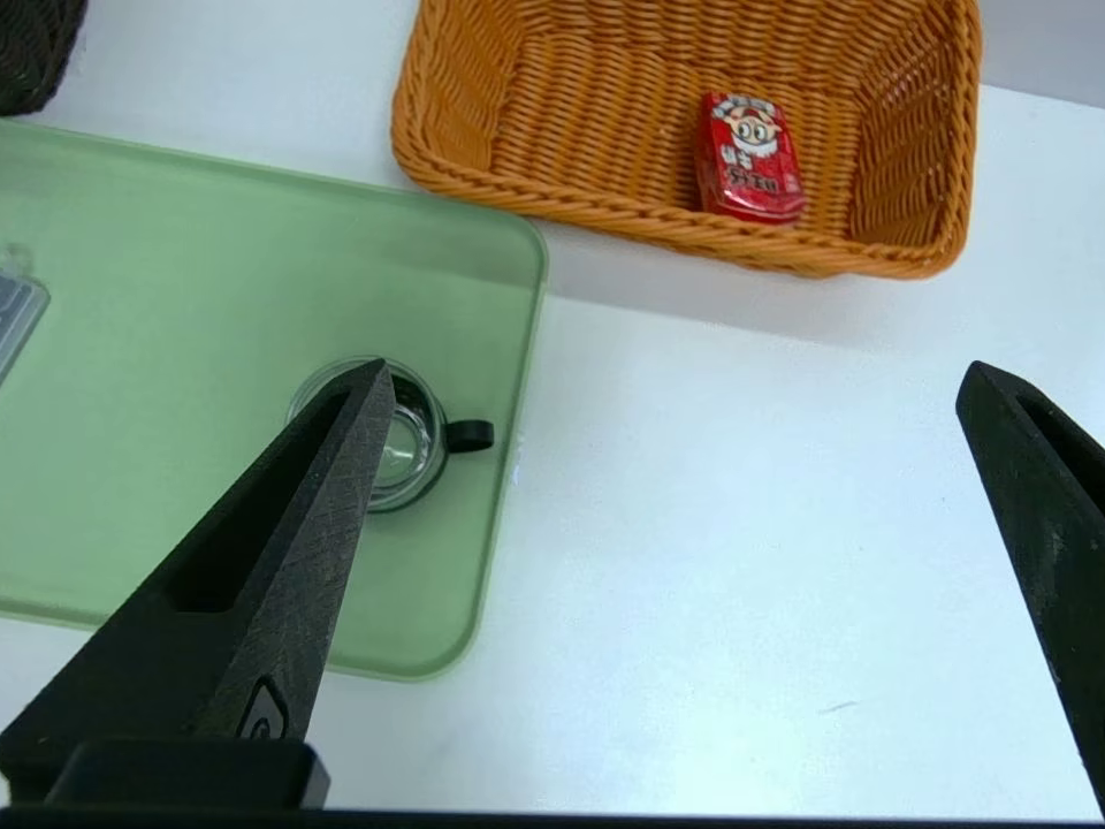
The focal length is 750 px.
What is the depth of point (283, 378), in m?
0.419
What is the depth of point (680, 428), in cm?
43.0
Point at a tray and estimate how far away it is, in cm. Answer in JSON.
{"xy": [230, 274], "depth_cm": 43.1}
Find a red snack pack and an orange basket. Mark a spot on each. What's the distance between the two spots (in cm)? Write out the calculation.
Red snack pack: at (747, 168), depth ≈ 40.0 cm
Orange basket: at (553, 88), depth ≈ 46.8 cm
Difference in the image plane ≈ 13.2 cm
Depth difference = 46.8 - 40.0 = 6.8 cm
Distance = √(difference in the image plane² + depth difference²) = √(13.2² + 6.8²) = 14.8 cm
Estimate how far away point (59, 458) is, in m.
0.398
